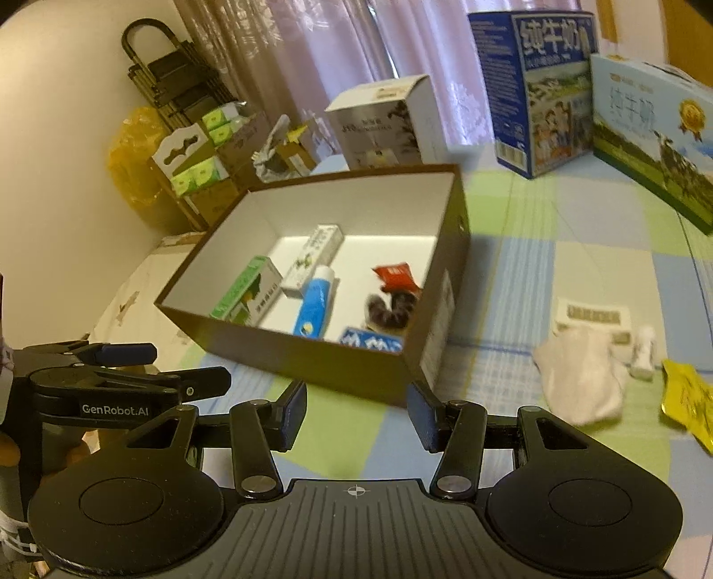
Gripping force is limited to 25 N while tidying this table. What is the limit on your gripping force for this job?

25 N

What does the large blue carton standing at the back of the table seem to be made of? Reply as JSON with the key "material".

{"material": "cardboard"}

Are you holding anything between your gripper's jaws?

No, there is nothing between the jaws.

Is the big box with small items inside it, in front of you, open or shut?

Open at the top

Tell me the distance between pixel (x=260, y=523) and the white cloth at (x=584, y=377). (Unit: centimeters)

The white cloth at (x=584, y=377) lies at a distance from pixel (x=260, y=523) of about 27.2 cm.

